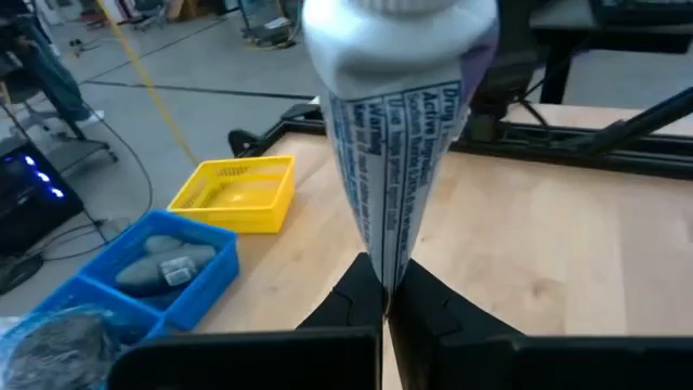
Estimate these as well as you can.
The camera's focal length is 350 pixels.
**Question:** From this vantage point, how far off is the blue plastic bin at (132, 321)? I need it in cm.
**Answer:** Approximately 34.9 cm.

